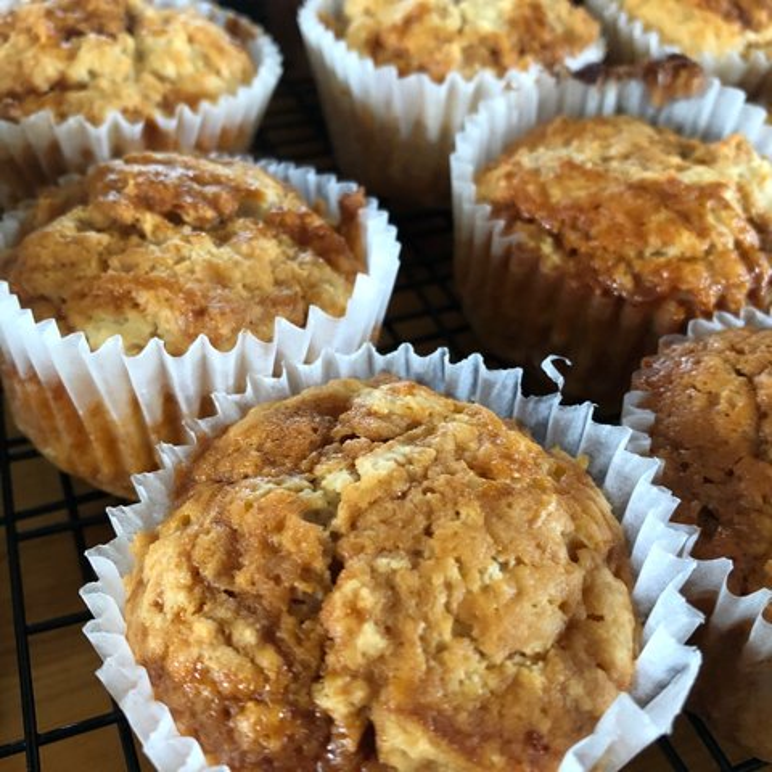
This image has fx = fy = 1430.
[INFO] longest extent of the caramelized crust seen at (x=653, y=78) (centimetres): 3
